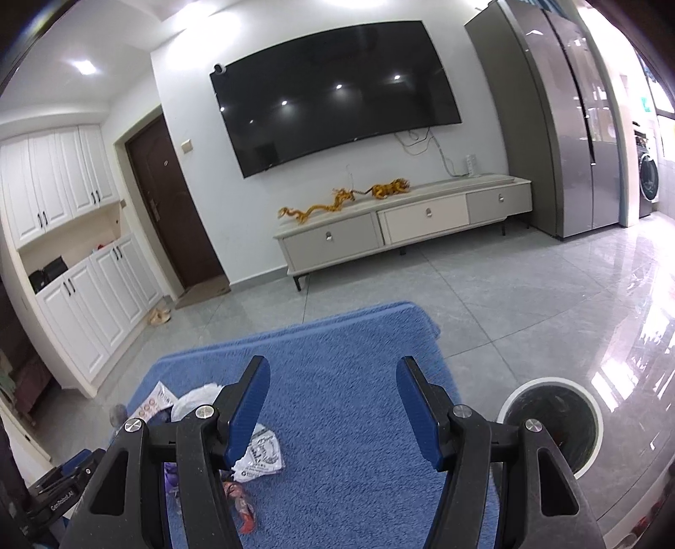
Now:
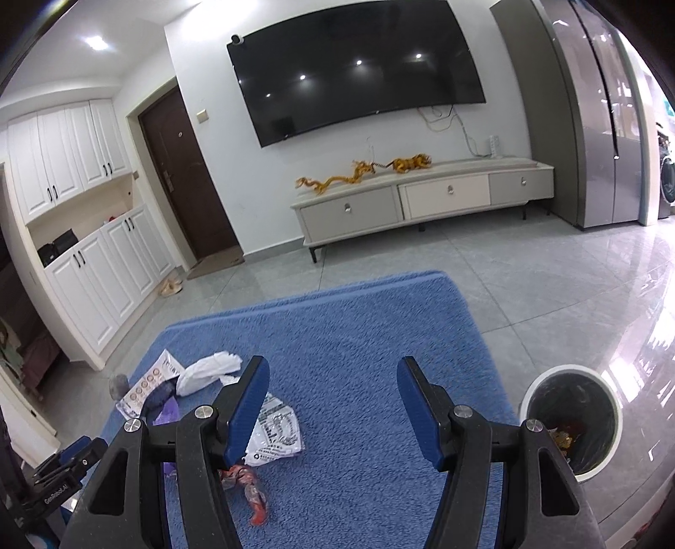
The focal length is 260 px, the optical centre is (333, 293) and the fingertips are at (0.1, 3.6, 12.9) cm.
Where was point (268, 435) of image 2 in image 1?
[254, 455]
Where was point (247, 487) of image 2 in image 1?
[237, 500]
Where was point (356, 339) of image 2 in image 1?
[330, 370]
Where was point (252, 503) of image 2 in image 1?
[242, 513]
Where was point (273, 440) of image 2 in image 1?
[258, 460]
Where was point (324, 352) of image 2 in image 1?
[301, 382]
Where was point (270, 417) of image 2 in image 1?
[255, 440]
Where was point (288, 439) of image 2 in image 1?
[270, 459]
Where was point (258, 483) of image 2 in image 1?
[246, 497]
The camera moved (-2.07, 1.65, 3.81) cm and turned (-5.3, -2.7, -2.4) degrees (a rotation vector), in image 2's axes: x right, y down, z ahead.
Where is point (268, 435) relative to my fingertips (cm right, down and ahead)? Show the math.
Match in image 1: (254, 455)
Lens distortion: too large to triangulate
Depth by eye ≈ 23.1 cm
Right of the camera ≈ -6.6 cm
Down from the camera ≈ 14.4 cm
From the fingertips = (right, down, depth) − fingertips = (-6.6, 14.4, 23.1) − (0.1, 3.6, 12.9) = (-6.7, 10.8, 10.2) cm
Between the fingers? no
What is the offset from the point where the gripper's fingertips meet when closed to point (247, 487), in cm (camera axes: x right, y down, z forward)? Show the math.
Match in image 1: (237, 500)
Lens distortion: too large to triangulate
Depth by eye ≈ 17.7 cm
Right of the camera ≈ -7.7 cm
Down from the camera ≈ 17.5 cm
From the fingertips = (right, down, depth) − fingertips = (-7.7, 17.5, 17.7) − (0.1, 3.6, 12.9) = (-7.8, 13.9, 4.8) cm
Between the fingers? no
